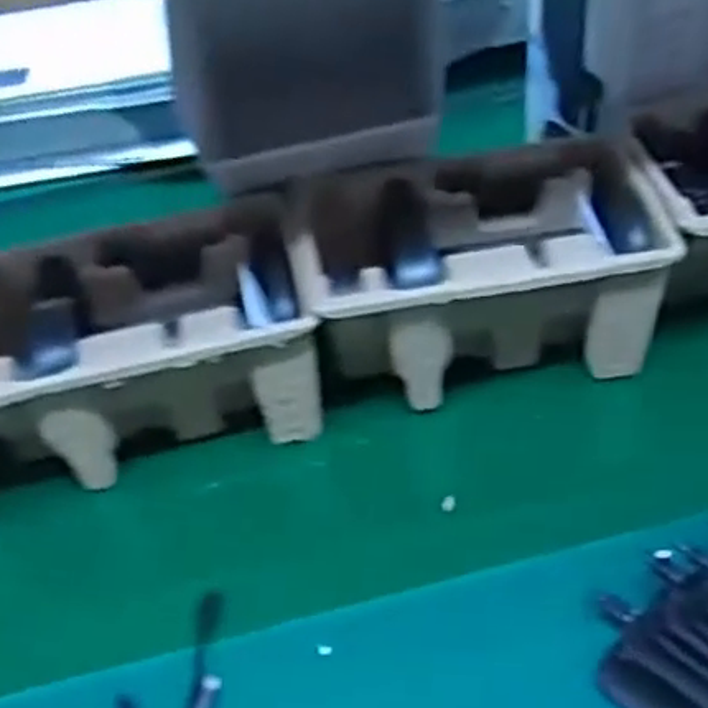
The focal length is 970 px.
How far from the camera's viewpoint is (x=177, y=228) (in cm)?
66.7

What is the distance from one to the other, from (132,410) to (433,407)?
195mm

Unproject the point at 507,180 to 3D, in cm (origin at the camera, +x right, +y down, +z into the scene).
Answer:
(10.5, -11.8, 66.9)

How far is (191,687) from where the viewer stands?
0.504 meters

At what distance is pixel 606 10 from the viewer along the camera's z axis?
26.83 inches

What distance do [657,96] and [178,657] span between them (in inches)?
20.23

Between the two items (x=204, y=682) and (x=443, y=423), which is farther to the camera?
(x=443, y=423)

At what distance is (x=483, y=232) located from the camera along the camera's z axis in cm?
65.0

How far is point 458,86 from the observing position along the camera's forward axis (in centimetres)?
103.6

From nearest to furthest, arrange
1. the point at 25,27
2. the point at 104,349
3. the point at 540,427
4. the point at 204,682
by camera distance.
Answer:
the point at 204,682 < the point at 104,349 < the point at 540,427 < the point at 25,27

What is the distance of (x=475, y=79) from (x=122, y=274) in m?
0.545

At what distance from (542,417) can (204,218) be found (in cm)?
26.5

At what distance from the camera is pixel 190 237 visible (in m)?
0.665

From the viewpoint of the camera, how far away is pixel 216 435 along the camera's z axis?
65.5cm

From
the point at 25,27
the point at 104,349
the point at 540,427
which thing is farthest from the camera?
the point at 25,27

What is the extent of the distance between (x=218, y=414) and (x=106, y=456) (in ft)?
0.254

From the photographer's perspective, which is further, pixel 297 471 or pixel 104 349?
pixel 297 471

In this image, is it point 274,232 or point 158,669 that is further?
point 274,232

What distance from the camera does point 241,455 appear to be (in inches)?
25.36

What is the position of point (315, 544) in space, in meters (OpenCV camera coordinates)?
(-0.025, 0.124, 0.628)

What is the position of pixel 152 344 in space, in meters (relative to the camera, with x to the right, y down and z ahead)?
(-0.117, -0.005, 0.570)

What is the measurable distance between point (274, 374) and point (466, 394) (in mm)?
136

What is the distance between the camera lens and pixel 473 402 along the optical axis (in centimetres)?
64.5
